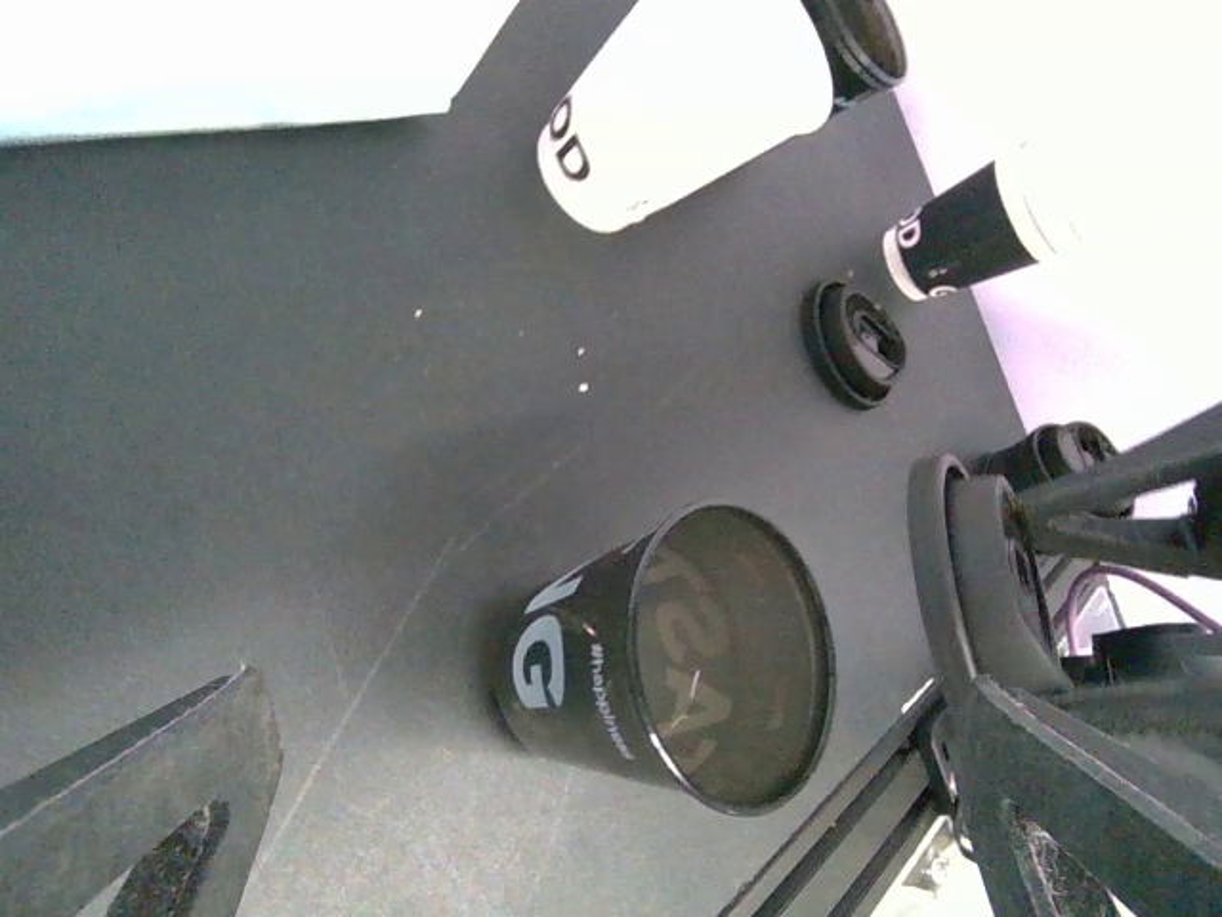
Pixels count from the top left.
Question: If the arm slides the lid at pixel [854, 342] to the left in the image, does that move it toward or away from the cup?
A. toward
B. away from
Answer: A

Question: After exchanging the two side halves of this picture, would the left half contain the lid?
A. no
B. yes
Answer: B

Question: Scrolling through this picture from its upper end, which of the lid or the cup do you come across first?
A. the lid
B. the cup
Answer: A

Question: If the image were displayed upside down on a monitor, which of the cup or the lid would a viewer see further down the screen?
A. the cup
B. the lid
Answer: B

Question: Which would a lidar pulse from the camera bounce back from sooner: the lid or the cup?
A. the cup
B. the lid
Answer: A

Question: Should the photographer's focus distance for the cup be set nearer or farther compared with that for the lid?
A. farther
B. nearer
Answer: B

